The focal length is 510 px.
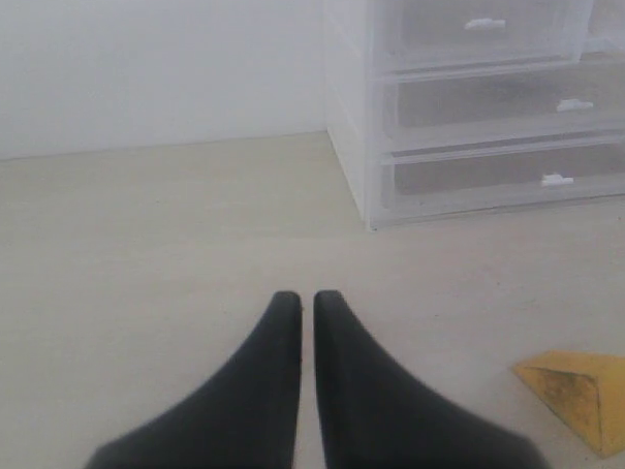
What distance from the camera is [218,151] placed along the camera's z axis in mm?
652

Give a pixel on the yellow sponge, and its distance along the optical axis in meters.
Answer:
(585, 393), 0.295 meters

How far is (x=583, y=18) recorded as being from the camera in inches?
15.87

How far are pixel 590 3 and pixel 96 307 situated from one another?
0.46 m

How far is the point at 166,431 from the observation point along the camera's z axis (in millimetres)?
62

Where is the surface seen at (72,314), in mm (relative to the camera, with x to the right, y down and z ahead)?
(-191, 63, 410)

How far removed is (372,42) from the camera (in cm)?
40.2

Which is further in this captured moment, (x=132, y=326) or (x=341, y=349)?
(x=132, y=326)

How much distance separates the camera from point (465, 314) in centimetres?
39.0

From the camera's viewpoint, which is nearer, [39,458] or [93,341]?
[39,458]

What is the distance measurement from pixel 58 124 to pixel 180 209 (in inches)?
9.27

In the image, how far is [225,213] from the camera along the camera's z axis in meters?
0.53

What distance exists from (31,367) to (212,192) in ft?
0.84

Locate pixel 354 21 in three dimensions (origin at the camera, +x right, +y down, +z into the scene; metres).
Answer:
(0.037, -0.185, 0.435)

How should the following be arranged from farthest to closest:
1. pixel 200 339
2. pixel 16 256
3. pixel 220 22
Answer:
pixel 220 22 → pixel 16 256 → pixel 200 339

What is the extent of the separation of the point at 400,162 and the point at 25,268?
35.1 cm

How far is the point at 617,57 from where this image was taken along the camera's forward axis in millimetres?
427

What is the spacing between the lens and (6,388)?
352mm
